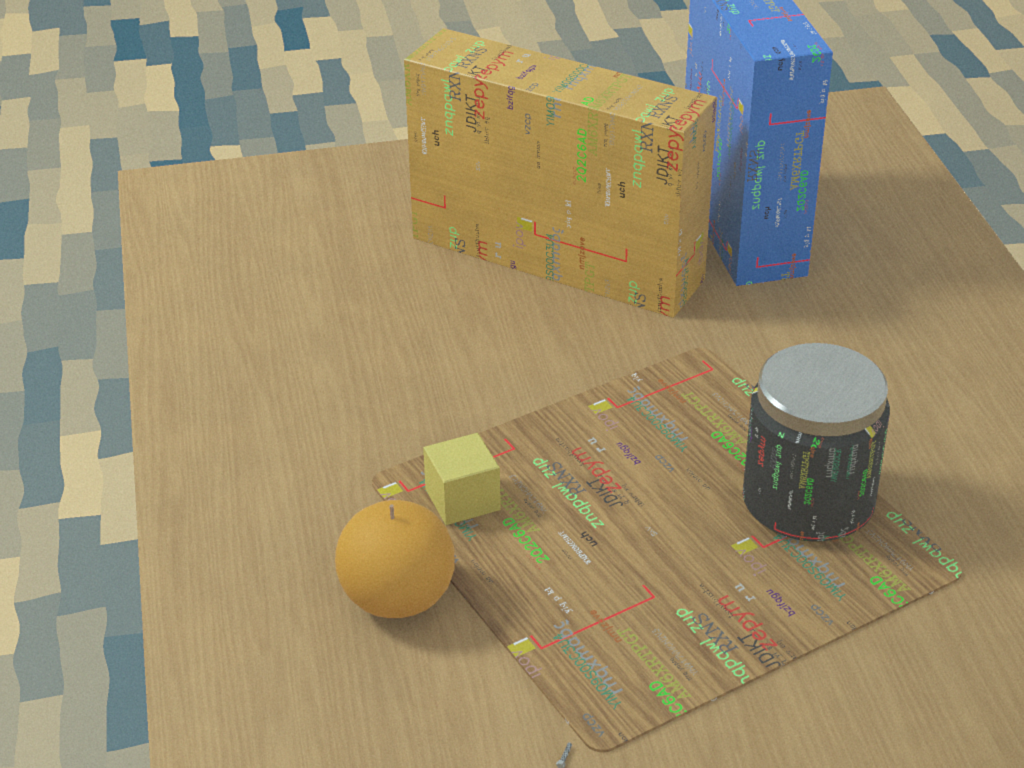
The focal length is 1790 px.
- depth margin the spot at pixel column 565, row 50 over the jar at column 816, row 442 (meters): 2.2
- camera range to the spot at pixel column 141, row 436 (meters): 1.3
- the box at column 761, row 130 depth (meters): 1.3
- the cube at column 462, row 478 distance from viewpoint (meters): 1.2
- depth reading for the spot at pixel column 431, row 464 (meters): 1.2
